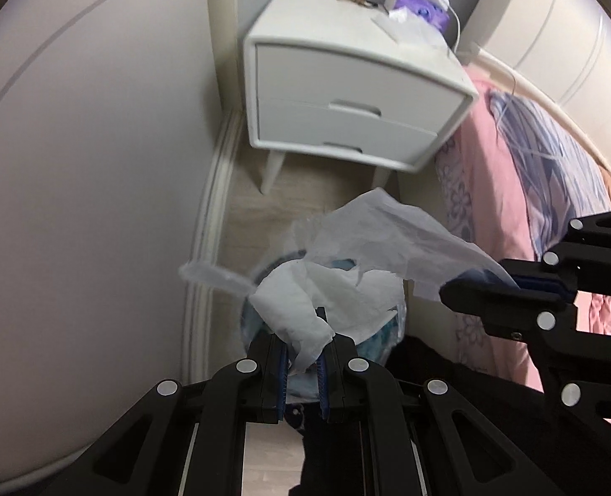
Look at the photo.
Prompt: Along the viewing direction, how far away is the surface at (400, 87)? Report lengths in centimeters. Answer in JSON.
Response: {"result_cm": 34.5}

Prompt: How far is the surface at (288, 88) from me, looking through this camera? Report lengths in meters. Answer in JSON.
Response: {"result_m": 0.377}

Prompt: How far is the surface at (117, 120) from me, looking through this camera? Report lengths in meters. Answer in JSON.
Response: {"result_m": 0.229}

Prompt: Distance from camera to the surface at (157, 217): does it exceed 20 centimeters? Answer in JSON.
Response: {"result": true}

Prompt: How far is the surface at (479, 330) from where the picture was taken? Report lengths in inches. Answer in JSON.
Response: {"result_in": 14.9}

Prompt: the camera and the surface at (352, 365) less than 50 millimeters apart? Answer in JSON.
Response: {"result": false}

